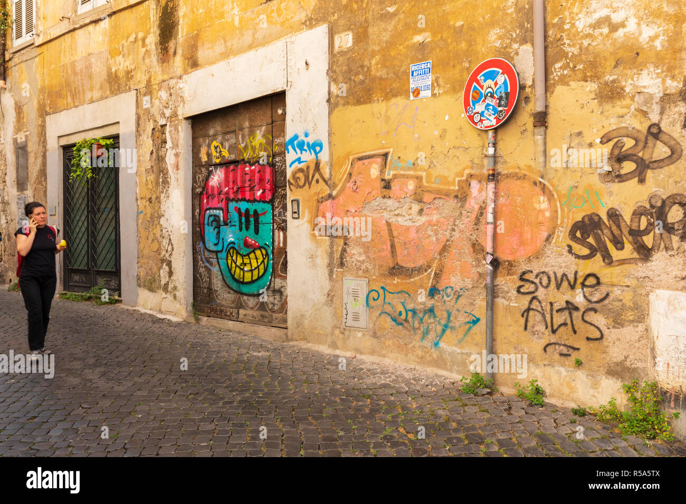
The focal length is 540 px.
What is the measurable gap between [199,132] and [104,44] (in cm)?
329

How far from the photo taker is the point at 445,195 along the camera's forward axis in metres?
5.46

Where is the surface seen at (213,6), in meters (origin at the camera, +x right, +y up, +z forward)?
(-1.92, 3.65, 8.03)

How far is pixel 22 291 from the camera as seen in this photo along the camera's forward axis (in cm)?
618

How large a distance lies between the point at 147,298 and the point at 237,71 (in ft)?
13.9

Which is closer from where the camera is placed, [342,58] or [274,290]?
[342,58]

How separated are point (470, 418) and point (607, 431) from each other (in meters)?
1.00

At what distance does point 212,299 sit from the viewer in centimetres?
852

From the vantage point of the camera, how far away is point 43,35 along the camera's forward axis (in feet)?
37.8

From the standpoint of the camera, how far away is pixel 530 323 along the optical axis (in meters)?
4.87

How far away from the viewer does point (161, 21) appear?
8906mm

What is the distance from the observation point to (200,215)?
8695mm

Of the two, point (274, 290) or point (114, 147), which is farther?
point (114, 147)

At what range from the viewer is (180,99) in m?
8.59

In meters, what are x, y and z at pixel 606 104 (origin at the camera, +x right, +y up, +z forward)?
(2.16, 1.21, 4.44)

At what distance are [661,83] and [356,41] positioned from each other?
10.7 ft

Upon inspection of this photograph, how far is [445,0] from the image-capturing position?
5.42 metres

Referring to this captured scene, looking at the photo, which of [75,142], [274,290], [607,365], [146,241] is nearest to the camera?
[607,365]

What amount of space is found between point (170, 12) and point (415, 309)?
6450 mm

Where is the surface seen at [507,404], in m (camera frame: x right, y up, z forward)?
(1.42, -1.32, 4.67)

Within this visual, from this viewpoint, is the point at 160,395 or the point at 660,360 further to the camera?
the point at 160,395

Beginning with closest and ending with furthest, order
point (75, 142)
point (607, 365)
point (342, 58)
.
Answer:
point (607, 365) → point (342, 58) → point (75, 142)

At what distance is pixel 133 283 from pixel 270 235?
3502 millimetres
